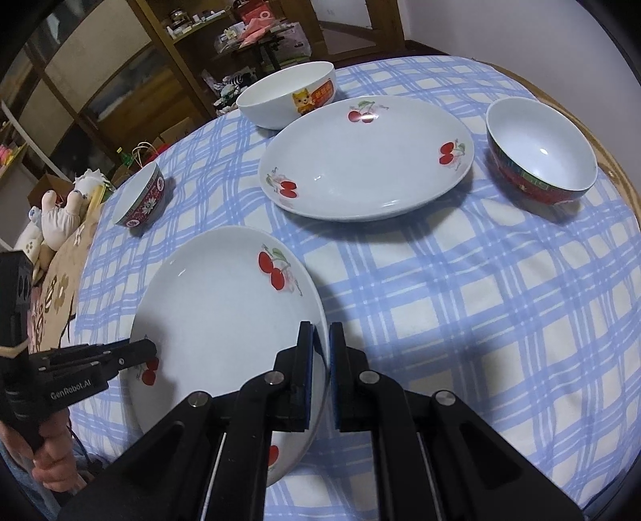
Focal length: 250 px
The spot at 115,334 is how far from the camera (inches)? Approximately 8.9 in
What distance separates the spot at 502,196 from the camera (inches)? Approximately 6.2 in
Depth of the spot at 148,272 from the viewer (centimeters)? Approximately 24.9 cm
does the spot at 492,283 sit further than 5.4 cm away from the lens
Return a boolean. True
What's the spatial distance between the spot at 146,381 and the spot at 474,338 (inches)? Approximately 9.9 in
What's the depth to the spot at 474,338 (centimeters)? Approximately 12.8 cm
